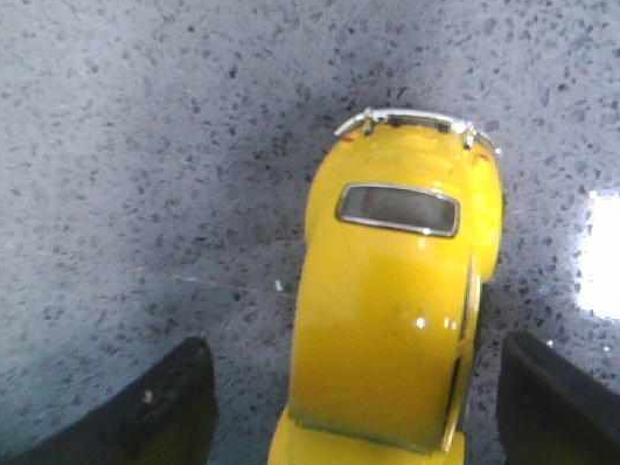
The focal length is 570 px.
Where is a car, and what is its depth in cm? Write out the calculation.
Location: (405, 202)
Opposite edges: (296, 314), (473, 341)
Size in the image = sqrt((473 - 296)^2 + (341 - 314)^2) = 179 px
Actual size: about 3.5 cm
Distance from the camera = focal length * actual size / size in the image = 570 * 3.5 / 179 = 11.1 cm
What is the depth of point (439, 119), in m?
0.141
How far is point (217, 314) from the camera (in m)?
0.166
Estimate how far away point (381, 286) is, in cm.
10.8
